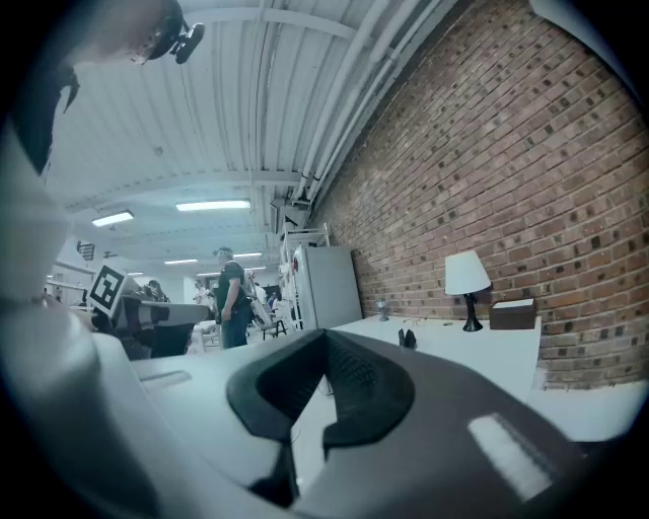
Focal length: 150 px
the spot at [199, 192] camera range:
2.13 metres
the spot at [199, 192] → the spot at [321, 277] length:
2.66 metres
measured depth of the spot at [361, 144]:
1.37 metres
